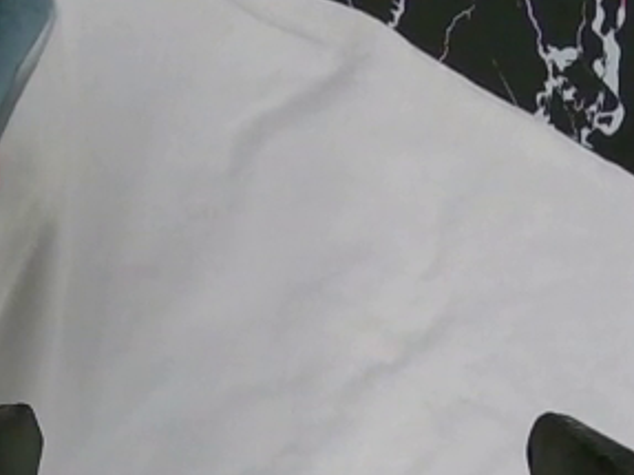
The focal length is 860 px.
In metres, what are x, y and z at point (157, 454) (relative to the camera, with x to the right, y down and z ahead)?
(-0.053, 0.072, 0.279)

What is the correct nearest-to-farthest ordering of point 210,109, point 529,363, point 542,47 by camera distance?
point 210,109, point 529,363, point 542,47

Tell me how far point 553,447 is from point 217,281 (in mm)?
178

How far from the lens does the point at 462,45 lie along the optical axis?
0.374 m

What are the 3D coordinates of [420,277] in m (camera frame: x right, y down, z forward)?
(0.041, 0.016, 0.344)

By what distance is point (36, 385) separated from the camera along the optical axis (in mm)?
263

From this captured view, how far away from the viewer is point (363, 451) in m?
0.319

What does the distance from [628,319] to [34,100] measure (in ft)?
0.911

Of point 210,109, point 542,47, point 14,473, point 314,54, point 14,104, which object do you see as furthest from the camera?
point 542,47

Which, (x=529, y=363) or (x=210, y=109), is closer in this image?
(x=210, y=109)

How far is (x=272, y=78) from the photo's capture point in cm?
32.4

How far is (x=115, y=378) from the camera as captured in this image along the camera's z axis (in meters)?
0.276

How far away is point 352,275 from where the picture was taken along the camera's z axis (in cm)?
32.8

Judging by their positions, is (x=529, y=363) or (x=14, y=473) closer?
(x=14, y=473)

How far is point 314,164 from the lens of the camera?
327 mm

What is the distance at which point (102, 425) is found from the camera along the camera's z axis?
0.271 metres

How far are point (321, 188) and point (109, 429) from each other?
0.390 feet

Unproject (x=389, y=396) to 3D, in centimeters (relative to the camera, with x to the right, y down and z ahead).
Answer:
(2.8, 6.1, 32.8)

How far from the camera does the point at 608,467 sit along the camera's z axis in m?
0.114

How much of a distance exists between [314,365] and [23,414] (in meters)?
0.181

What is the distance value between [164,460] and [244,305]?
2.38 inches

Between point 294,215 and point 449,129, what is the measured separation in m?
0.085

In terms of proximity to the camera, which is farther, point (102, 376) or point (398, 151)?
point (398, 151)
